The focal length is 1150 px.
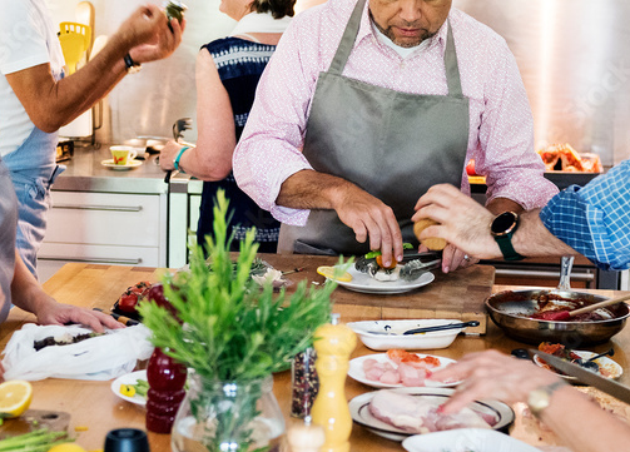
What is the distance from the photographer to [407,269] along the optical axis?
2.56 metres

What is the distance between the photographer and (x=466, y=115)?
296 centimetres

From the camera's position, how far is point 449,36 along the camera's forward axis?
2966mm

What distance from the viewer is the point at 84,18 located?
4.71 metres

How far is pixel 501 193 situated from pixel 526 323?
0.71 metres

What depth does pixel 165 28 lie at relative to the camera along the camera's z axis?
3.43 m

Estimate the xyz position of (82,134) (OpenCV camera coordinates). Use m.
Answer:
(-0.97, -0.38, 4.72)

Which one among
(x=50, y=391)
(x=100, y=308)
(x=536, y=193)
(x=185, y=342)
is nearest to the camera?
(x=185, y=342)

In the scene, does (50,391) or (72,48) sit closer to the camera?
(50,391)

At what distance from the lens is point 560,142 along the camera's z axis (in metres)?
4.76

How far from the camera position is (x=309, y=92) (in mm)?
2994

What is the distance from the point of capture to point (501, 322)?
91.2 inches

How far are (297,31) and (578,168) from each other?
1.76 m

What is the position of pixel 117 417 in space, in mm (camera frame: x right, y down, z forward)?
(-325, 314, 1893)

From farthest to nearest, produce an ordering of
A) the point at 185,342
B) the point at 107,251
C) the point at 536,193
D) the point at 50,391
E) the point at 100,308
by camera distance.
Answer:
the point at 107,251 → the point at 536,193 → the point at 100,308 → the point at 50,391 → the point at 185,342

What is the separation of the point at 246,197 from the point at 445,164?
0.65m

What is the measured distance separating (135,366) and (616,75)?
3147 mm

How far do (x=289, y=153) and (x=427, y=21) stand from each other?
0.47m

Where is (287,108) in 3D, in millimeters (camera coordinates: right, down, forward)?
(-72, -306, 2969)

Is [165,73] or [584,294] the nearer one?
[584,294]

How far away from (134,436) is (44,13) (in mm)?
2272

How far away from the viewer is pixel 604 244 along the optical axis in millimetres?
2164

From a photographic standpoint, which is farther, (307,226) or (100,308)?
(307,226)
